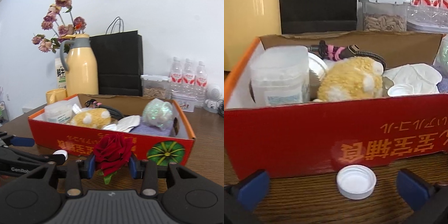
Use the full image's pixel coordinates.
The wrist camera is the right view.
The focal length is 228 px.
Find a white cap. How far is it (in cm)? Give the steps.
Pixel: (356, 182)
Edge pixels: (336, 182), (376, 182)
Size in the image = 376 - 336 = 40 px
True size ≈ 3.0 cm
Depth = focal length * true size / size in the image = 228 * 3.0 / 40 = 17.1 cm
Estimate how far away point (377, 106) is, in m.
0.15
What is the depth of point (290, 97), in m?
0.18
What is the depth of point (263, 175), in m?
0.13
